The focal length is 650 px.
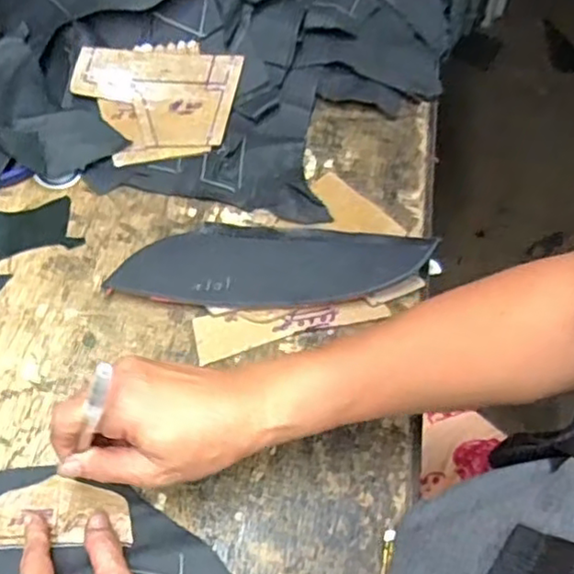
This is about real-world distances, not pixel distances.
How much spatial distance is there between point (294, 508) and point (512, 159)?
1.449m

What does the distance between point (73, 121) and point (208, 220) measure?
128 mm

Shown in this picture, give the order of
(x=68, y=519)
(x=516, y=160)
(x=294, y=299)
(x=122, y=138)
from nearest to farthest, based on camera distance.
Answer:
(x=68, y=519) < (x=294, y=299) < (x=122, y=138) < (x=516, y=160)

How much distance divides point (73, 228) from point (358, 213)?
0.705 feet

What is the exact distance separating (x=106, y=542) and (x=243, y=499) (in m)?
0.090

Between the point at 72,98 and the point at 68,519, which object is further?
the point at 72,98

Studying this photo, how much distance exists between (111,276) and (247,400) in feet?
0.558

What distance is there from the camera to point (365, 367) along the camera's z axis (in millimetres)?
353

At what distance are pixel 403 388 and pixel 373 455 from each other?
0.081 meters

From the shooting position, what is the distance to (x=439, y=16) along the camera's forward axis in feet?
2.106

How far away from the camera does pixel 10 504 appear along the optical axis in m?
0.362

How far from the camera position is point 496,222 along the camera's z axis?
161.4 centimetres

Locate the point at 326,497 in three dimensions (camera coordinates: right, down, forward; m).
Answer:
(0.024, 0.132, 0.397)

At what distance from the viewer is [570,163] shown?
66.80 inches

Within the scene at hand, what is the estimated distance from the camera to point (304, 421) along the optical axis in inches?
13.40

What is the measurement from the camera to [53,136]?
496mm

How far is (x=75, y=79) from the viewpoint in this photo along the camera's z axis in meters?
0.520

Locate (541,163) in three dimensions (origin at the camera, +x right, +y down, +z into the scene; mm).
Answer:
(566, -260, 1693)

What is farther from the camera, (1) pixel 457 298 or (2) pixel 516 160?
(2) pixel 516 160

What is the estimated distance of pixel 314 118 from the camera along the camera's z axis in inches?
22.48

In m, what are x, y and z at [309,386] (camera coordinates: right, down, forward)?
(0.010, 0.054, 0.345)

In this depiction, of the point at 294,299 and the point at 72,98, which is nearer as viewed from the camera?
the point at 294,299

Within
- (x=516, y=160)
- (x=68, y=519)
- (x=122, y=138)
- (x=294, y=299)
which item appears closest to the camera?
(x=68, y=519)
